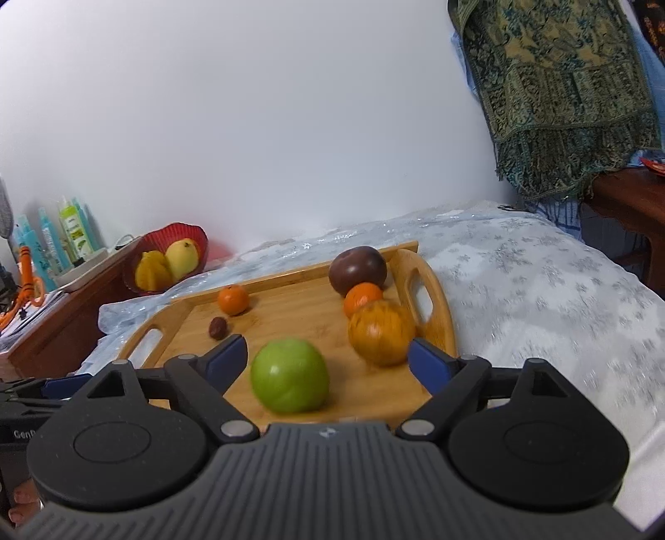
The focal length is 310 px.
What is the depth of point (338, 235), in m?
0.589
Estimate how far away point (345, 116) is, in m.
0.631
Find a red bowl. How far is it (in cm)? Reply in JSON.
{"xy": [160, 239], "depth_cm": 69.4}
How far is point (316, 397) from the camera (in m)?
0.202
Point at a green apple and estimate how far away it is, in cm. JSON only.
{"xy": [289, 372], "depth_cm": 19.7}
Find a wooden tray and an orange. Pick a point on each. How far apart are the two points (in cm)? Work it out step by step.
Wooden tray: at (299, 304), depth ≈ 36.8 cm
Orange: at (234, 298), depth ≈ 37.6 cm
Difference across the image ≈ 8.4 cm
Depth difference = 37.6 - 36.8 = 0.8 cm
Total distance = √(difference across the image² + depth difference²) = √(8.4² + 0.8²) = 8.4 cm
